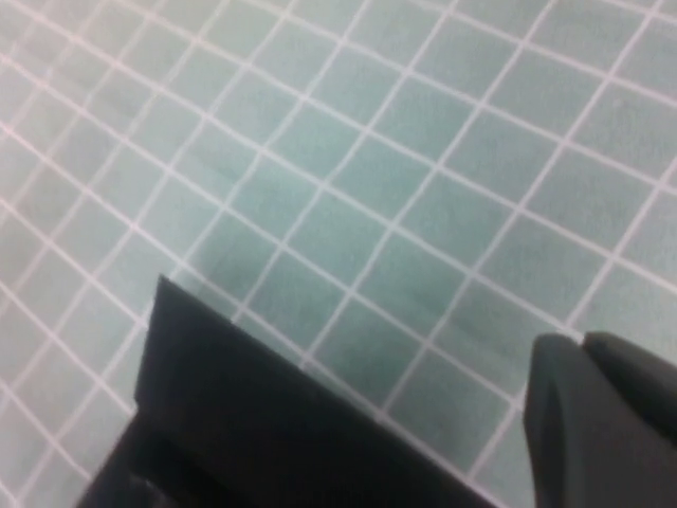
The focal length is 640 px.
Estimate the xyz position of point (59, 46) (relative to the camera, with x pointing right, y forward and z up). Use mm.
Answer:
(-205, 479, 164)

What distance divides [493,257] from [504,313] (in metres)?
0.029

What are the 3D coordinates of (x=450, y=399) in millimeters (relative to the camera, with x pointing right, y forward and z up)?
(54, 308, -63)

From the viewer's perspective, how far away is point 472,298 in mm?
321

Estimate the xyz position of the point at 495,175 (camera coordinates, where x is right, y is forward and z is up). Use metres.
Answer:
(0.083, 0.337, 0.049)

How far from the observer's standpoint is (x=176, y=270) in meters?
0.381

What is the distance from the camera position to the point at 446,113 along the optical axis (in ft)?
1.169

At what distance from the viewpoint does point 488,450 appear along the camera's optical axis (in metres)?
0.296

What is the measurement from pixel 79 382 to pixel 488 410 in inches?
9.25

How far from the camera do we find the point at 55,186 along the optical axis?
434mm

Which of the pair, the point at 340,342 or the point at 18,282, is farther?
the point at 18,282

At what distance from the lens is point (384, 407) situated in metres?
0.316

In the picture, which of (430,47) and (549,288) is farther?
(430,47)

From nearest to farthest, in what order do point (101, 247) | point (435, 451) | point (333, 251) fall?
point (435, 451) → point (333, 251) → point (101, 247)

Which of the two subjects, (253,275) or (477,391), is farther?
(253,275)

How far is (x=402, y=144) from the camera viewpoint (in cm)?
36.0

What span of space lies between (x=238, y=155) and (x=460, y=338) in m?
0.177

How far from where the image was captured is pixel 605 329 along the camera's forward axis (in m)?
0.297

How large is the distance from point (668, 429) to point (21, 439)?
1.255 feet

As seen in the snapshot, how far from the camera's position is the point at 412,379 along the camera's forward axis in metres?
0.317

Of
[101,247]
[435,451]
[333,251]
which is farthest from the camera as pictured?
[101,247]
